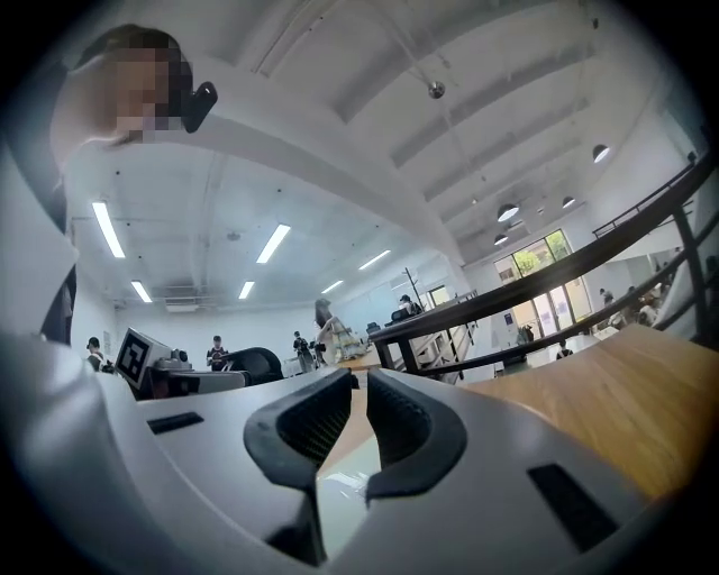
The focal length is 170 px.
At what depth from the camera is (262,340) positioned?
5.377 m

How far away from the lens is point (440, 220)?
514.1 cm

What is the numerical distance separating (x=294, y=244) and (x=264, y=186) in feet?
6.789

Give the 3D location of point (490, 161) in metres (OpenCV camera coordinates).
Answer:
(3.238, -3.026, 2.915)

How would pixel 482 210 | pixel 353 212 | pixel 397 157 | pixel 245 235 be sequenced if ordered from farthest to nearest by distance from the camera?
pixel 482 210
pixel 353 212
pixel 245 235
pixel 397 157

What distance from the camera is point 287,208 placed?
10.690 ft

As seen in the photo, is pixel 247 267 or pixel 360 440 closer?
pixel 360 440

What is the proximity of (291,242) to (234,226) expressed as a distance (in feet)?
5.209

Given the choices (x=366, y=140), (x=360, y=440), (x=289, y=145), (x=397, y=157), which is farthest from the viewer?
(x=397, y=157)

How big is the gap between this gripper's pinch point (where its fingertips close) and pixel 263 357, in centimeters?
80.3

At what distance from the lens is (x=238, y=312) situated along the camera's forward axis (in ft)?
16.977

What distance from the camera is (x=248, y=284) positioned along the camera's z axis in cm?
405.8

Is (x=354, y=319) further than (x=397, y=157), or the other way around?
(x=354, y=319)

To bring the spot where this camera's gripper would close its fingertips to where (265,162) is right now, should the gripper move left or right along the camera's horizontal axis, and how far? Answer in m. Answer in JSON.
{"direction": "left", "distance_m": 0.587}

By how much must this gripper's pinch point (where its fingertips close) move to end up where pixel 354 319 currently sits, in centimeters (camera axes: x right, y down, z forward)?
(-7.3, 129.2, 664.1)

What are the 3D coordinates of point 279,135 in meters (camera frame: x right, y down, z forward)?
(-0.473, -0.926, 0.785)

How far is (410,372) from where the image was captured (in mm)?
737

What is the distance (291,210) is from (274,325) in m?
4.322

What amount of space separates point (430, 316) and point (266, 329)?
627.8 centimetres

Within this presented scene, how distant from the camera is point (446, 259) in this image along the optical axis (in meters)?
4.877

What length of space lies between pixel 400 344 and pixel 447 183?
4.648 metres

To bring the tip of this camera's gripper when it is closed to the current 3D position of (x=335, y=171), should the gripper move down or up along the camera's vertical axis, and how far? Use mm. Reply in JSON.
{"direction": "up", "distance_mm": 940}

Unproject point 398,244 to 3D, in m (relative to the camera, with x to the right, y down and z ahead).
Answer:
(1.541, -1.545, 6.069)

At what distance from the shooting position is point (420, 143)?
256.9cm

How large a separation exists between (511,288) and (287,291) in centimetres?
692.0

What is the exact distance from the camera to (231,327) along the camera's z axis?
15.890 ft

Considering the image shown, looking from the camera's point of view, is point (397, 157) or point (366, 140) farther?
point (397, 157)
